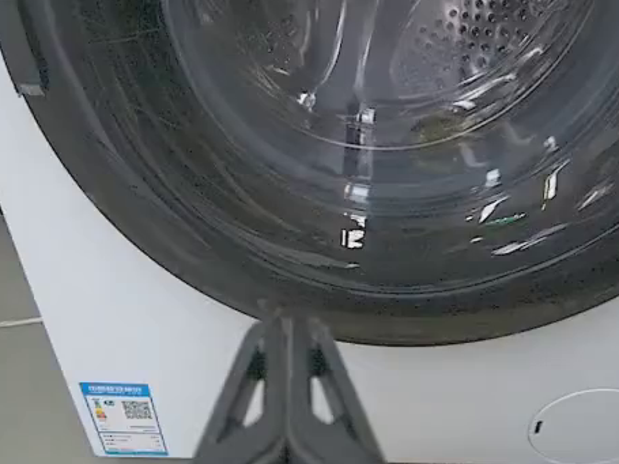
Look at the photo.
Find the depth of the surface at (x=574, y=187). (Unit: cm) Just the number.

44.3

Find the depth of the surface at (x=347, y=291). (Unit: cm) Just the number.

48.7

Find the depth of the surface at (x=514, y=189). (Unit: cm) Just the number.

46.8

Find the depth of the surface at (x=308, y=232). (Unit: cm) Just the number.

48.5

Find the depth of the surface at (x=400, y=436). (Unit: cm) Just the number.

63.0

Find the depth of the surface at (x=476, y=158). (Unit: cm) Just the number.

49.3

